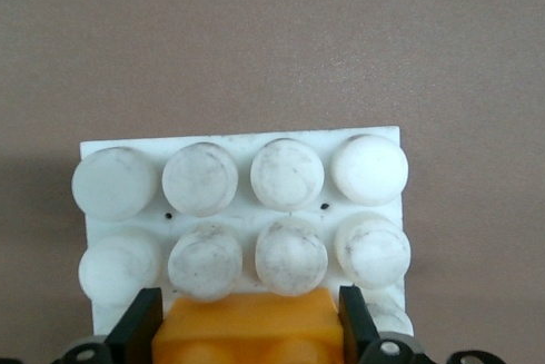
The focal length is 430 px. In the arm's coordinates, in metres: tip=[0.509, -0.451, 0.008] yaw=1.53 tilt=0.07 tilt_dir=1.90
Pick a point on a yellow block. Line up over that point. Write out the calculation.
Yellow block: pixel (247, 344)
Spot straight below the gripper: (251, 305)
Gap right in the image ≈ -0.001 m
Gap up in the image ≈ -0.002 m
Image right, in the arm's axes = (cos(yaw), sin(yaw)) = (cos(1.53), sin(1.53)) = (0.041, 0.999)
Image up, in the arm's axes = (-sin(yaw), cos(yaw)) = (-0.999, 0.041)
Move = gap right × image right + gap up × image up = -0.001 × (0.041, 0.999) + (-0.002) × (-0.999, 0.041) = (0.002, -0.001) m
New position = tip + move = (0.509, -0.451) + (0.002, -0.001) = (0.511, -0.452) m
Distance to move = √(0.002² + (-0.001)²) = 0.002 m
Already lined up (within 0.02 m)? 0.002 < 0.02, so yes
